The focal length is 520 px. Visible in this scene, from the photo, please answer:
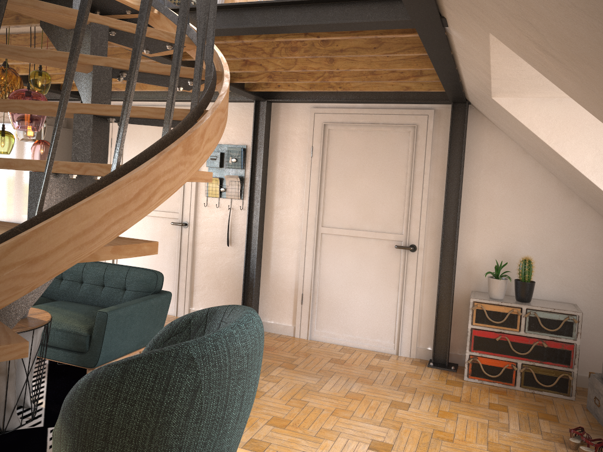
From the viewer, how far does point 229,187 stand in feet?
18.0

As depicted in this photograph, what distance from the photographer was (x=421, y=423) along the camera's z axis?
349 centimetres

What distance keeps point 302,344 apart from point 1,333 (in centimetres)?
391

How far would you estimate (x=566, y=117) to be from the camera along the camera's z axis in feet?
10.7

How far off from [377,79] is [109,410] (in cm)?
302

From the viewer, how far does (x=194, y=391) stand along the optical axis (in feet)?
6.35

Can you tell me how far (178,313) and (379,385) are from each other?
2545 mm

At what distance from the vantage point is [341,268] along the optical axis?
509 centimetres

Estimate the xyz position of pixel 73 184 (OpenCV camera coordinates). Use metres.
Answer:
(-0.82, -0.07, 1.89)

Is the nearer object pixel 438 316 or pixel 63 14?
pixel 63 14

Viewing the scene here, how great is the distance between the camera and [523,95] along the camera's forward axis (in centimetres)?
328

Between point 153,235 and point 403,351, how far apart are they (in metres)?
2.97

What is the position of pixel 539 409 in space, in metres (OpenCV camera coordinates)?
(1.76, 1.52, 3.85)

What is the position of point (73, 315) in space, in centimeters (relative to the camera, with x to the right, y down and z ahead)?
(-168, 83, 385)

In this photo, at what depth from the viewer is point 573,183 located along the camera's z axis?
12.8 ft

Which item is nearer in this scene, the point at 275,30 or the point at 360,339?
the point at 275,30

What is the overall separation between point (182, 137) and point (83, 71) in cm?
97

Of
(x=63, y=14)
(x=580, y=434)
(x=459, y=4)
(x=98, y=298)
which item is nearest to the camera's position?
(x=459, y=4)

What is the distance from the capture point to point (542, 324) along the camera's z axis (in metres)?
4.14

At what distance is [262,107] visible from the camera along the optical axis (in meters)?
5.28

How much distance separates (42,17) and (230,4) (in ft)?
3.13

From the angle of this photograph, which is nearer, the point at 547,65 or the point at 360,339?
the point at 547,65

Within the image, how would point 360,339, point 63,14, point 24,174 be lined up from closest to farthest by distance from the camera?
point 63,14 → point 360,339 → point 24,174
